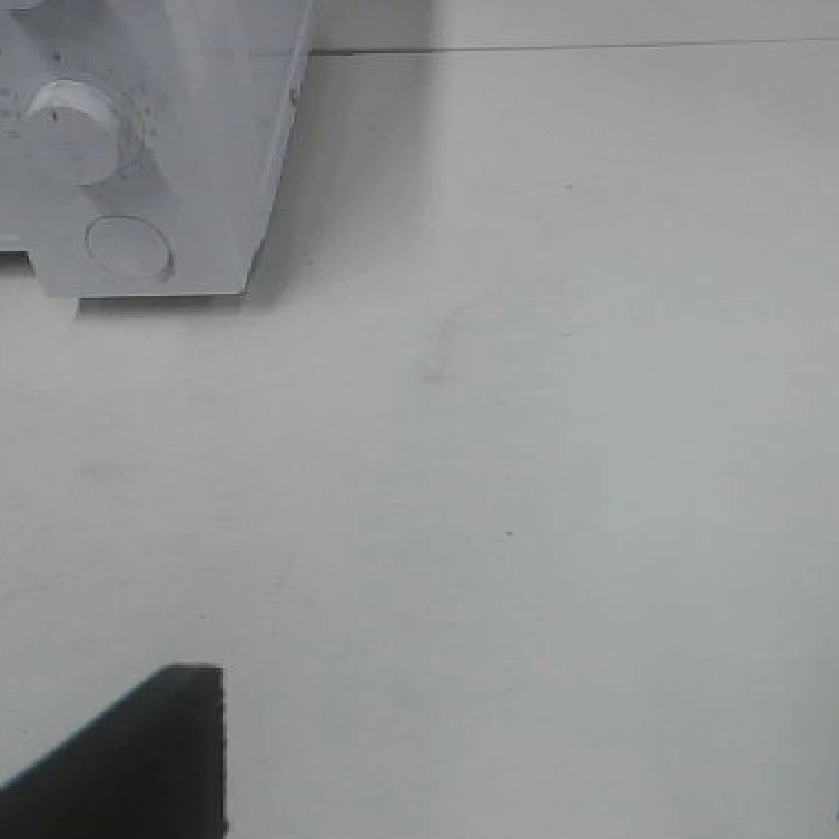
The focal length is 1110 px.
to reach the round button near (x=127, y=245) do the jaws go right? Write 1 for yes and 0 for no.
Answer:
0
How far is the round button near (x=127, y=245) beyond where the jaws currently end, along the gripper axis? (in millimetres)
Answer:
400
